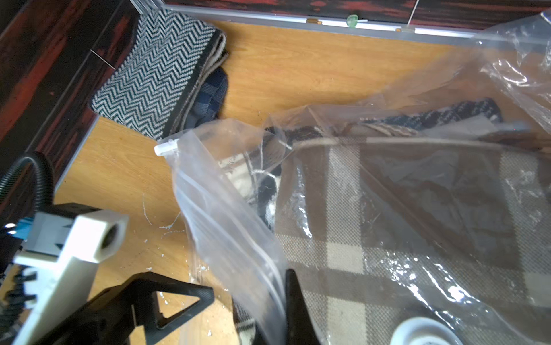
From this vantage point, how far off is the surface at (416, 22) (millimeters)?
364 mm

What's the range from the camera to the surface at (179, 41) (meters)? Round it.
0.36 m

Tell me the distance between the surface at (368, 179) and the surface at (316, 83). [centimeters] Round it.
24 cm

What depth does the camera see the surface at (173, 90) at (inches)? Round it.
14 in

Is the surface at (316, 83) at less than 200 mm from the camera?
No

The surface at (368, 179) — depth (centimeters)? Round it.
19 cm

